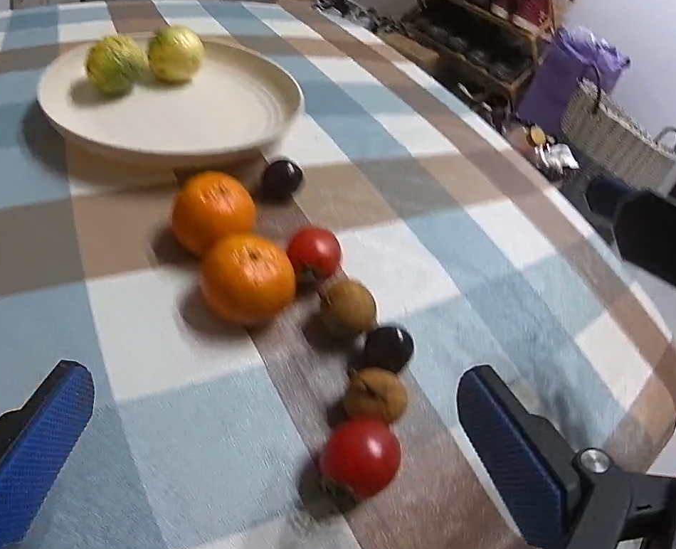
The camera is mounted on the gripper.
Operator: Compare the depth of the spot at <181, 329> and the spot at <522, 20>; which is closer to the camera?
1) the spot at <181, 329> 2) the spot at <522, 20>
Robot: 1
Operator: How much further from the camera does the spot at <118, 217> appear to be than the spot at <162, 412>?
1) 61 millimeters 2) 31 millimeters
Robot: 1
Operator: the depth at the spot at <367, 297>?
1) 331 millimeters 2) 219 millimeters
Robot: 2
Operator: What is the distance between the camera and the spot at <24, 264>?
1) 297 millimeters 2) 185 millimeters 3) 476 millimeters
Robot: 2
Operator: Range to the spot at <283, 450>?
1) 309 millimeters 2) 180 millimeters
Robot: 2
